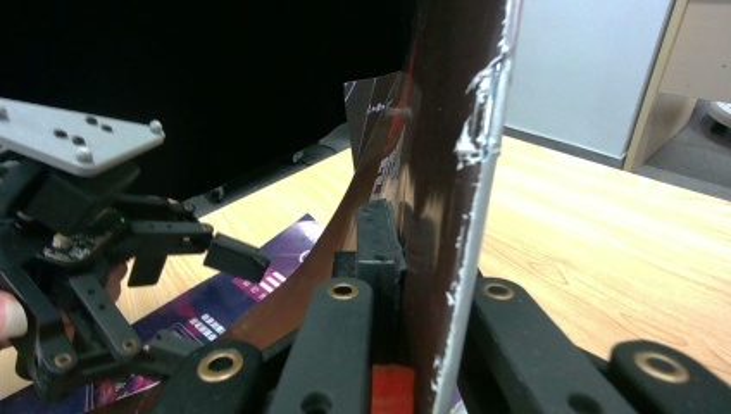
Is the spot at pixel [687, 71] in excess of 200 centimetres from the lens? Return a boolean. False
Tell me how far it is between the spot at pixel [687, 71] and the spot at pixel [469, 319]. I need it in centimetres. 149.2 centimetres
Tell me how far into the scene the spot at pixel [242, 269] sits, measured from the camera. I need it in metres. 0.252 metres
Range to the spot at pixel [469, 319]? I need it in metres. 0.069 metres
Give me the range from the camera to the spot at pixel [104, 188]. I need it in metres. 0.174 metres
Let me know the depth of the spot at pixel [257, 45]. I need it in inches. 51.1 inches
